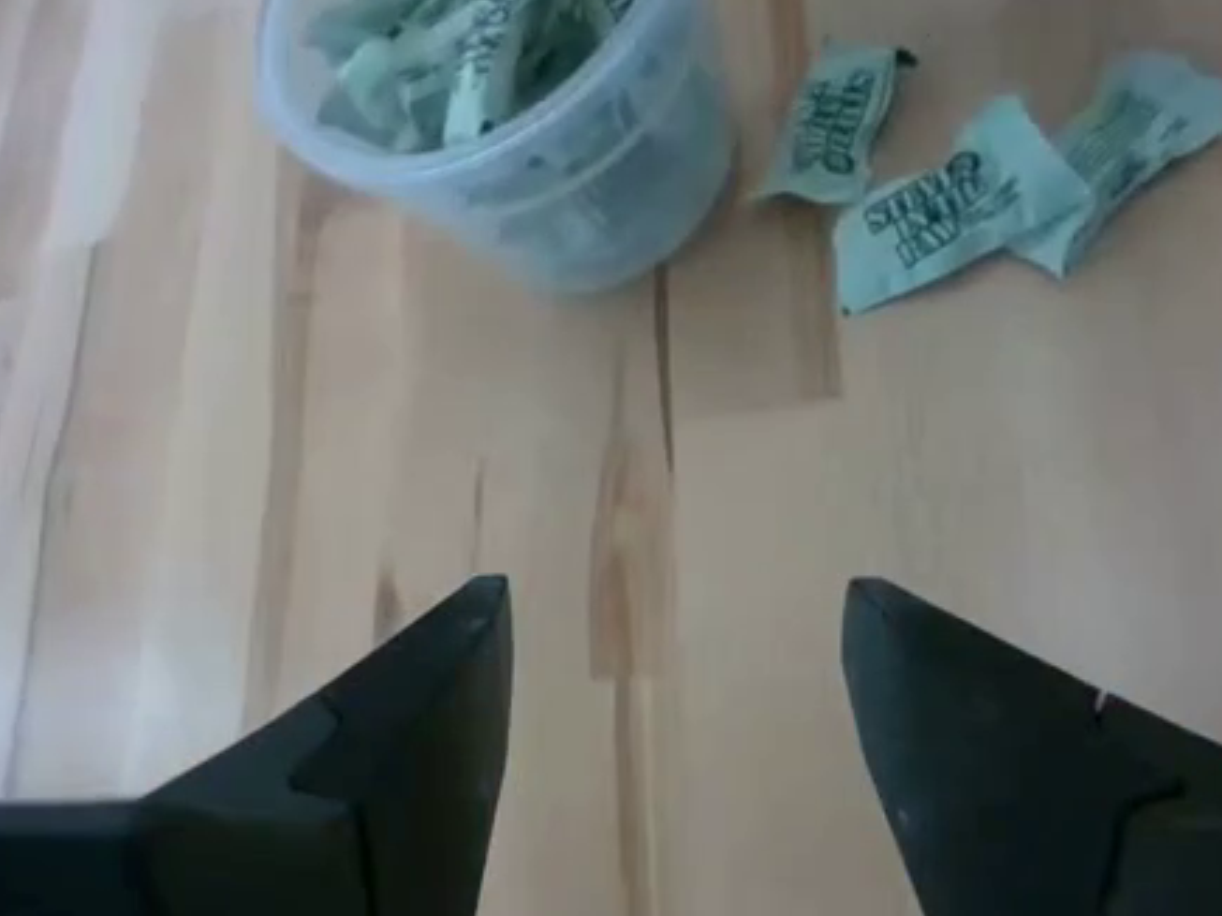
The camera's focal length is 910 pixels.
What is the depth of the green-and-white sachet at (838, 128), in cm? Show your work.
True size ≈ 2.3 cm
Endpoints: (793, 109), (873, 143)
Apparent size = √((873 − 793)² + (143 − 109)²) = 87 px
Distance from the camera = focal length × true size ÷ apparent size = 910 × 2.3 ÷ 87 = 24.1 cm
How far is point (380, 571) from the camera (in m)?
0.255
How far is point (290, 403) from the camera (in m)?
0.286
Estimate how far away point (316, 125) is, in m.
0.195
